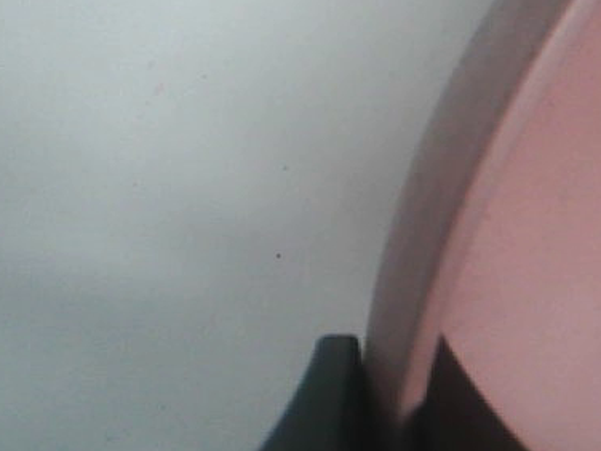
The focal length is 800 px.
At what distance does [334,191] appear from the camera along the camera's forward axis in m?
0.213

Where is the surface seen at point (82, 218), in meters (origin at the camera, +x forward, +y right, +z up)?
(0.189, -0.050, 0.002)

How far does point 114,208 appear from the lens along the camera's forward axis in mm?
191

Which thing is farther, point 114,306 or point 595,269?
point 114,306

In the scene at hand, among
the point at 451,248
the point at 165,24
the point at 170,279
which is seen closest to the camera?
the point at 451,248

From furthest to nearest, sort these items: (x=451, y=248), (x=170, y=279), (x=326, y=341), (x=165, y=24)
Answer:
1. (x=170, y=279)
2. (x=165, y=24)
3. (x=326, y=341)
4. (x=451, y=248)

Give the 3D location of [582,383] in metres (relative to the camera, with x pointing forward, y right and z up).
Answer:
(0.132, 0.047, -0.026)

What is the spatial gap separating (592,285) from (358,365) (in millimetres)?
46

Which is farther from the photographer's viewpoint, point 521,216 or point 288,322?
point 288,322

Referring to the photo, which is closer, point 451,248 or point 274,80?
point 451,248

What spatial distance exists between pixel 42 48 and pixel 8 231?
41 mm

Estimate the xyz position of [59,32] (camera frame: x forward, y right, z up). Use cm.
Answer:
(17.3, -5.1, 4.1)

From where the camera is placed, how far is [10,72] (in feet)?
0.565

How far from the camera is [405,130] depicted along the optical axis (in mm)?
216

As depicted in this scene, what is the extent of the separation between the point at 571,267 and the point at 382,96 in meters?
0.097

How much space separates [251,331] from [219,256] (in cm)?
2.5

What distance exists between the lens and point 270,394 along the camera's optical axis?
0.229 m

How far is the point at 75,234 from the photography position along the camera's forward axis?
18.9cm

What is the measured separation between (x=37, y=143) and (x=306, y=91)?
64 mm

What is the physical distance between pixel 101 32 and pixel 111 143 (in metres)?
0.025

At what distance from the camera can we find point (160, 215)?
0.196 m

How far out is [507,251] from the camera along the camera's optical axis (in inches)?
4.61

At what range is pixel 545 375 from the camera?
0.421 feet
